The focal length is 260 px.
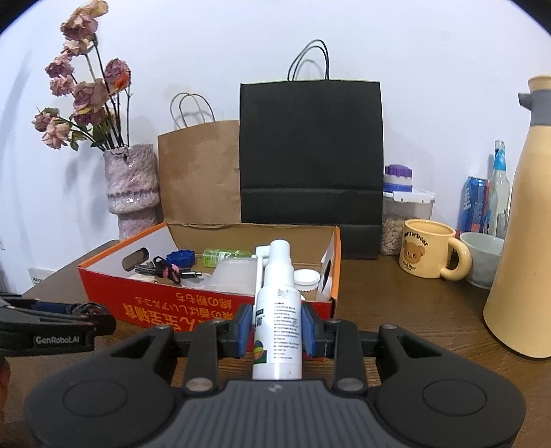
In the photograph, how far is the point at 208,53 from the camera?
455 millimetres

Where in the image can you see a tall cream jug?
(523,224)

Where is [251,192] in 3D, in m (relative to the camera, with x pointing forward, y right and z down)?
(0.449, -0.044, -0.100)

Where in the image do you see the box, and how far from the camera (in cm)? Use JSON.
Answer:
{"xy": [172, 303], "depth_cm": 23.8}

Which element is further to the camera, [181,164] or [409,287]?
[181,164]

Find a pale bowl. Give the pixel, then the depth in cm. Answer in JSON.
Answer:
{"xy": [482, 252], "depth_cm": 29.2}

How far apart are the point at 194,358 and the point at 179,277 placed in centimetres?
27.8

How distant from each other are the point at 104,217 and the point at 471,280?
0.91 metres

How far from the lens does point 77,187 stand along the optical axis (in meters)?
0.63

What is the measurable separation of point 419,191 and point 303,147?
257mm

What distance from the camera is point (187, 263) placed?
429 mm

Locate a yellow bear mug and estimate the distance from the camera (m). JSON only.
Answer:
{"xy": [427, 252], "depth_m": 0.355}

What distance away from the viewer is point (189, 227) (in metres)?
0.47

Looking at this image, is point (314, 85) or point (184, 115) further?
point (184, 115)

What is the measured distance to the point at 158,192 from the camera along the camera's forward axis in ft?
1.78

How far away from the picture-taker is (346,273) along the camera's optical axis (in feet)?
1.32

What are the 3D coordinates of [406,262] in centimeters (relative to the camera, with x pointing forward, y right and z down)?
(39.0, 21.7, 2.2)

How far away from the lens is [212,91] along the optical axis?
491 millimetres

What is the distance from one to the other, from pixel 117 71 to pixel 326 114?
394mm

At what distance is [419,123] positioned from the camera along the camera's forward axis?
1.492 feet

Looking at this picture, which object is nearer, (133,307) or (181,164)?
(133,307)
